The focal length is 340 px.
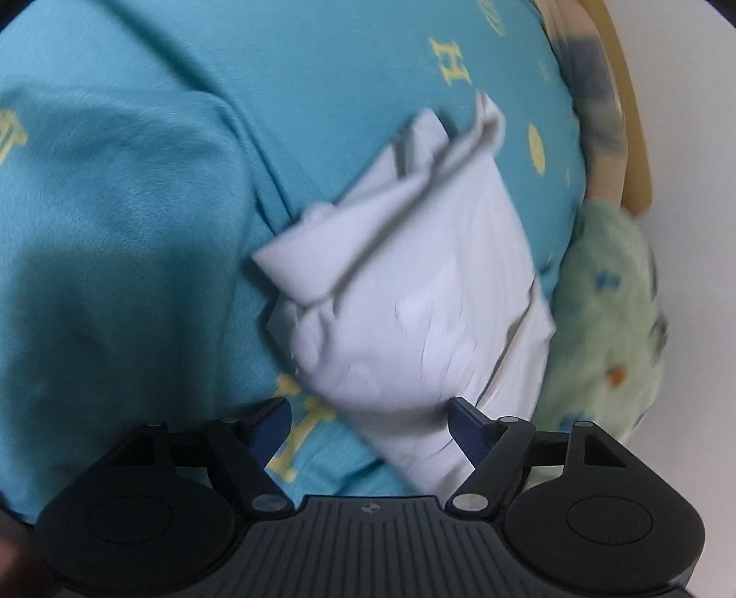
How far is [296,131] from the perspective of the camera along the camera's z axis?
0.422ft

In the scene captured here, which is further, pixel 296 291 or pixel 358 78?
pixel 358 78

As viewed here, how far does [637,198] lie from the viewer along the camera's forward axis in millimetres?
847

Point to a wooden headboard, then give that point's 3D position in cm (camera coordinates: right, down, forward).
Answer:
(636,152), at (84.9, -53.4, 74.9)

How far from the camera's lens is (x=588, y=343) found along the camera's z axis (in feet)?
1.420

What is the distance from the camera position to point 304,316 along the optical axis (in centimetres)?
11.7

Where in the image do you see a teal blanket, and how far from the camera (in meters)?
(137, 207), 0.089 meters

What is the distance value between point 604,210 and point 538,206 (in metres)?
0.237

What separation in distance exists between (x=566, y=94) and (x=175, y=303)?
0.801m

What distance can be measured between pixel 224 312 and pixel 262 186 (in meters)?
0.051

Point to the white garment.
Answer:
(414, 285)

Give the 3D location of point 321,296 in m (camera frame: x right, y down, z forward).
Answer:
(-0.018, -0.008, 0.118)

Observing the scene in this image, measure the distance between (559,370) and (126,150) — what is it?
1.708 feet

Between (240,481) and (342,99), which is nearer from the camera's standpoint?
(240,481)

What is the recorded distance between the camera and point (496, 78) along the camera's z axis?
0.264 metres

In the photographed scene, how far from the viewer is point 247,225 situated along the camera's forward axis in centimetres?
11.6

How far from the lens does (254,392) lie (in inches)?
5.08

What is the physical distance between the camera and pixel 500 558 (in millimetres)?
43

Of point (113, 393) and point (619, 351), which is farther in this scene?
point (619, 351)

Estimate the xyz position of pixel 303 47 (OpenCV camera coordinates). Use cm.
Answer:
(-3.3, -12.9, 12.2)
